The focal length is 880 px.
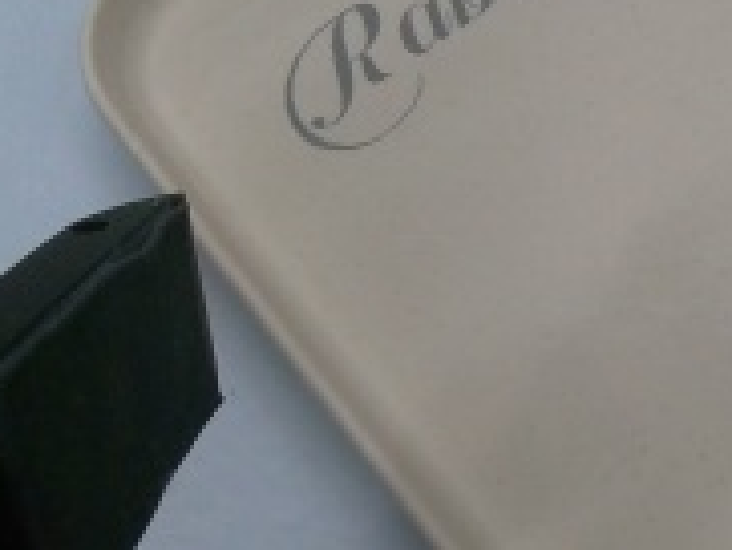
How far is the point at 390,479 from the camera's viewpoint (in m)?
0.146

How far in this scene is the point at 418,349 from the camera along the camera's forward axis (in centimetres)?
16.5

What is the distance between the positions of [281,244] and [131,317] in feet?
0.298

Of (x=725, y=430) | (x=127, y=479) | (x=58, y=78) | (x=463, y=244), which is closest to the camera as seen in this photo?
(x=127, y=479)

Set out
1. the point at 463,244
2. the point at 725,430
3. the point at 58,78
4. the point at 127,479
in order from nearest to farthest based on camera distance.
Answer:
the point at 127,479, the point at 725,430, the point at 463,244, the point at 58,78

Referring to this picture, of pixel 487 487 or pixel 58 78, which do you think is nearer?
pixel 487 487

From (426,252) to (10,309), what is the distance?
10.2 centimetres

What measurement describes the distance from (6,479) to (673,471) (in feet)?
0.368

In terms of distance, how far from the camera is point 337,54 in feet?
0.643

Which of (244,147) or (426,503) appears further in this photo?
(244,147)

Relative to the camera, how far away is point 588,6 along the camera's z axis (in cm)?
19.1

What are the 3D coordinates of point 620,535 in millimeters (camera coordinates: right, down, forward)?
(44, 45, 144)

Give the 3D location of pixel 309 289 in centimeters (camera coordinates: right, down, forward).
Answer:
(-1.0, 0.3, 17.4)

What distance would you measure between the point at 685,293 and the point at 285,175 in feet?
0.274

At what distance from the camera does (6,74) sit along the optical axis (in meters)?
0.211

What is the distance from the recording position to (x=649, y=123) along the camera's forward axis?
17.7cm

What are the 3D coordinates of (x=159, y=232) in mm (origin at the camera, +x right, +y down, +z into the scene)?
(-20, -4, 94)

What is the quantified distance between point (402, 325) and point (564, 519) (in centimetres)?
4.7

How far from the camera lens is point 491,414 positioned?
0.517 ft

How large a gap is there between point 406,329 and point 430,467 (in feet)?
0.088

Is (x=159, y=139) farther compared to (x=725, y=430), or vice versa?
(x=159, y=139)

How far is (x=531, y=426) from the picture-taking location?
0.155m

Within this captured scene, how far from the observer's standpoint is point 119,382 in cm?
8.7
